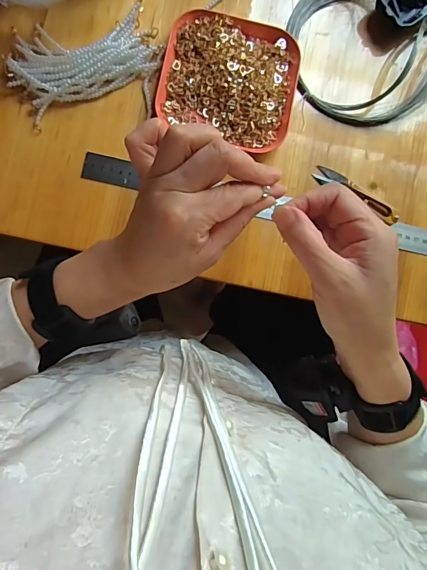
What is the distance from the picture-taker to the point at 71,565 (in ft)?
0.536

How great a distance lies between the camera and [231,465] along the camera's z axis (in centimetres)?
22.4

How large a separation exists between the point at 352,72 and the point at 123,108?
0.264 meters

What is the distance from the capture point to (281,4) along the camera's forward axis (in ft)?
1.432

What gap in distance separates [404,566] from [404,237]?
1.047 ft

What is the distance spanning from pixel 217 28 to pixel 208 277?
264 mm

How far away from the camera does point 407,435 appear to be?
319 mm

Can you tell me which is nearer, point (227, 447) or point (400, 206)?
point (227, 447)

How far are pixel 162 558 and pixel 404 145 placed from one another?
17.94 inches

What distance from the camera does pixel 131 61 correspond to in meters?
0.397

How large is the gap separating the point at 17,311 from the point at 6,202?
0.164 metres

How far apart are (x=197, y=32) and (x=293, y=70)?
0.110 metres

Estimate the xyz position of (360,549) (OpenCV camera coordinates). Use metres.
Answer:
(0.077, 0.139, 0.220)

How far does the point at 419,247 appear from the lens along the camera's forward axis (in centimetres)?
44.8

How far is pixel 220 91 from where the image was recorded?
0.406 metres

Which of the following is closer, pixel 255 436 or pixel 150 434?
pixel 150 434

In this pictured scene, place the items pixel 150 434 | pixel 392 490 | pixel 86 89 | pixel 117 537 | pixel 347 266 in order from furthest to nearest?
pixel 86 89 > pixel 392 490 > pixel 347 266 > pixel 150 434 > pixel 117 537

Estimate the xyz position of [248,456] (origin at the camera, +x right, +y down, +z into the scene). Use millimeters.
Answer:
(20, 100, 238)

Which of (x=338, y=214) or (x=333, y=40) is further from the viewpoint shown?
(x=333, y=40)

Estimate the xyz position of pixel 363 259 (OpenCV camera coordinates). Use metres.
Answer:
(0.093, -0.017, 0.250)

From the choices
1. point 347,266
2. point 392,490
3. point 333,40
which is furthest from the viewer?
point 333,40

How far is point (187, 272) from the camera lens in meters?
0.268

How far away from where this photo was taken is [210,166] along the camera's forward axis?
233 millimetres
